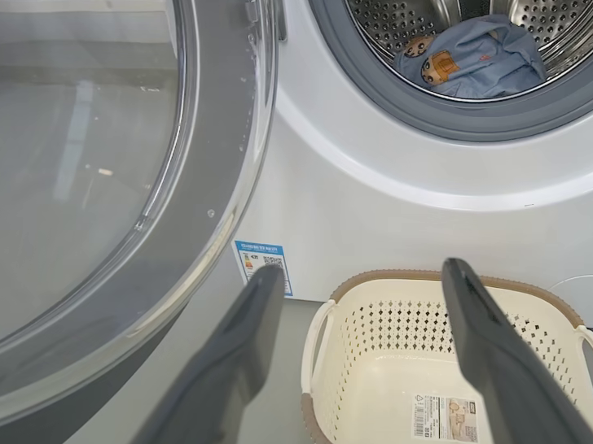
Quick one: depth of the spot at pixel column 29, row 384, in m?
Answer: Depth: 0.151 m.
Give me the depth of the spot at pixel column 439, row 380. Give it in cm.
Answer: 49.4 cm or so.
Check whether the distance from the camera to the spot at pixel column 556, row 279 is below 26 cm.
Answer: No.
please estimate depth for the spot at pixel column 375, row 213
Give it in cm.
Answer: Around 44.4 cm.
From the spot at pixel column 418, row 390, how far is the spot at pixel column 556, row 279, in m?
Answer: Roughly 0.222 m in a straight line.
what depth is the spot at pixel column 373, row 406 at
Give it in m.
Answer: Roughly 0.490 m from the viewpoint.
